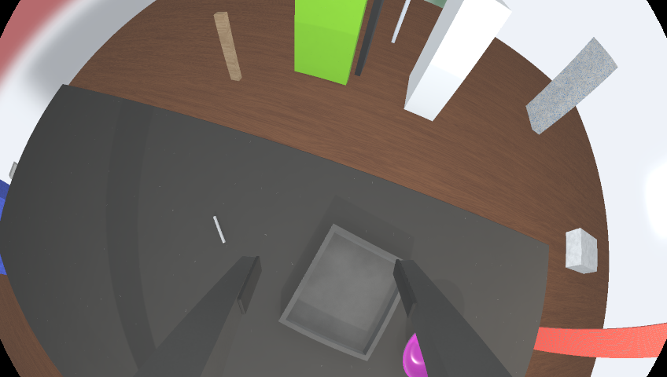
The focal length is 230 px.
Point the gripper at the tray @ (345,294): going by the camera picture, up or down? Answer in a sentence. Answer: For the jaws to point directly at the tray @ (345,294), the camera frame direction is down.
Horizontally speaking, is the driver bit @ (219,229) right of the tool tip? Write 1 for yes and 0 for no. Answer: 0
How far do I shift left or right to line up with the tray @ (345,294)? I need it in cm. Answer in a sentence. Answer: To be in line with the tray @ (345,294), the fingertips should slide 2.3cm to the right.
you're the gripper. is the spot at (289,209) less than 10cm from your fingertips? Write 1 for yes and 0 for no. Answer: 0
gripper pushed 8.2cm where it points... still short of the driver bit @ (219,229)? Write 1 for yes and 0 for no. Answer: 1
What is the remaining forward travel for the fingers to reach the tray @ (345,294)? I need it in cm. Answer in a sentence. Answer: The along-axis distance from the fingertips to the tray @ (345,294) works out to 15.7cm.
